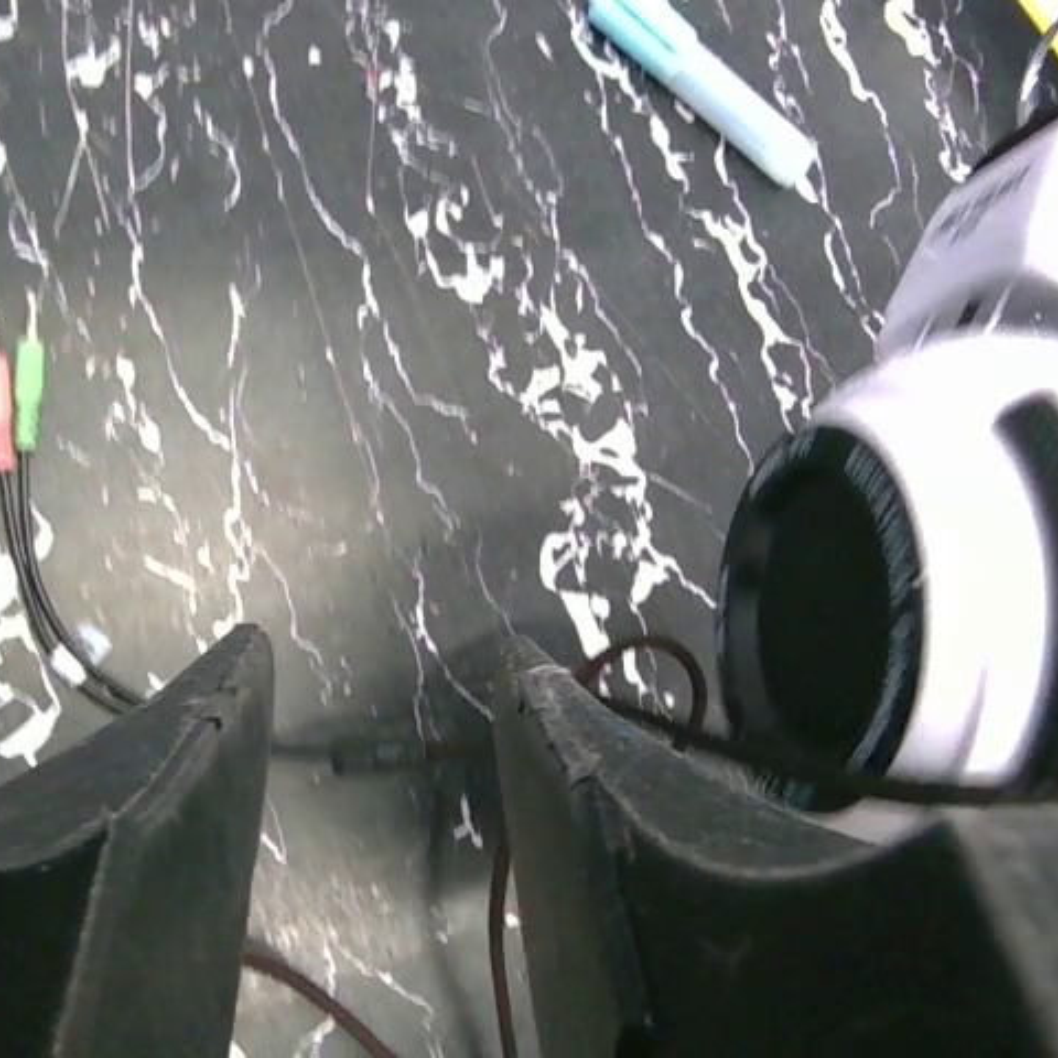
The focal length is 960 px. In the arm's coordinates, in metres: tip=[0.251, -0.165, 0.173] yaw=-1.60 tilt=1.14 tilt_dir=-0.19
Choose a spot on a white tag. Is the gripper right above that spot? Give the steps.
White tag: pixel (1026, 241)
Going straight down, the gripper lands at: (205, 708)
Error right in the image ≈ 0.092 m
Error up in the image ≈ 0.065 m
Image right, in the arm's axes = (cos(yaw), sin(yaw)) = (cos(-1.60), sin(-1.60)) = (-0.029, -1.000)
Image up, in the arm's axes = (-sin(yaw), cos(yaw)) = (1.000, -0.029)
Move = error right × image right + error up × image up = 0.092 × (-0.029, -1.000) + 0.065 × (1.000, -0.029) = (0.062, -0.094) m
Goal = tip + move = (0.251, -0.165) + (0.062, -0.094) = (0.313, -0.259) m
Length of the move = √(0.062² + (-0.094)²) = 0.113 m
Lined up (within 0.02 m)? 0.113 ≥ 0.02, so no
